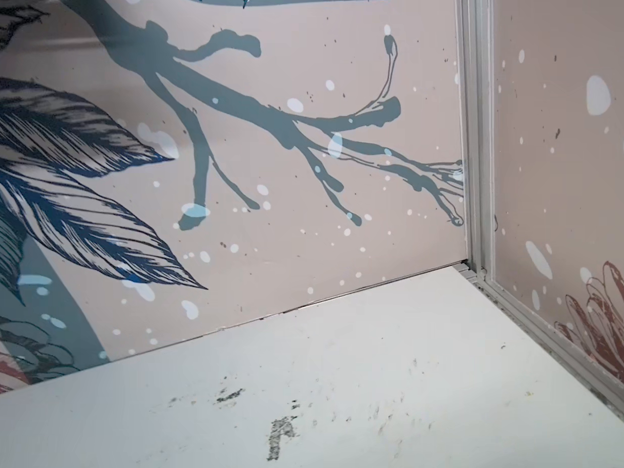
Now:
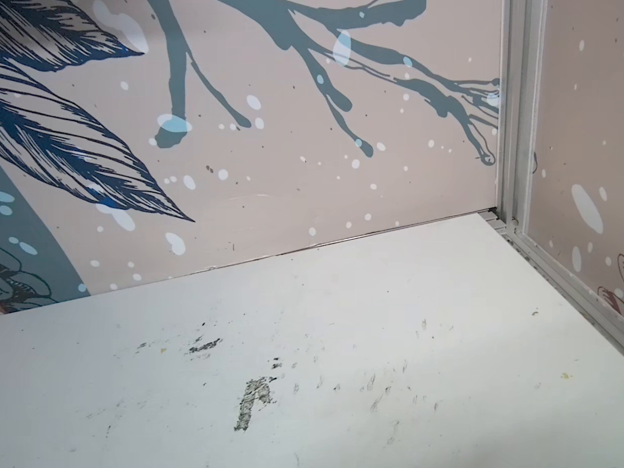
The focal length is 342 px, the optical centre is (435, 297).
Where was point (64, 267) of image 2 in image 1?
[88, 338]
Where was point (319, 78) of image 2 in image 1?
[316, 168]
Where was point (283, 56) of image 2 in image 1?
[288, 154]
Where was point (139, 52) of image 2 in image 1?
[171, 158]
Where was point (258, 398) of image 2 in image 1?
[283, 434]
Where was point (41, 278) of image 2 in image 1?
[66, 348]
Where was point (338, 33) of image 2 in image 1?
[332, 134]
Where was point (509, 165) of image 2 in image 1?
[475, 225]
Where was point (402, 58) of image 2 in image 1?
[383, 150]
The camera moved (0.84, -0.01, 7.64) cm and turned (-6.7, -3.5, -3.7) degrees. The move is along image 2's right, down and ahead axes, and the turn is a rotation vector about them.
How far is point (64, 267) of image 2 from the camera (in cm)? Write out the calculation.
Same point in image 1: (88, 338)
Lens distortion: small
With the camera's turn undone = (88, 338) rotated by (6.7, 3.5, 3.7) degrees = (128, 276)
Disparity in x = 128 - 64 = 64 px
Pixels from centre = 128 - 435 = -307 px
Depth = (focal length · move right - pixels from centre · move ahead) / disparity = (342 · 0.84 - (-307) · 7.64) / 64 = (287.28 - (-2345.48)) / 64 = 2632.76 / 64 = 41.1 cm
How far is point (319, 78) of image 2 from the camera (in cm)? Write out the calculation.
Same point in image 1: (316, 168)
Lens distortion: small, but non-square pixels can throw off triangulation
Depth ≈ 39.2 cm
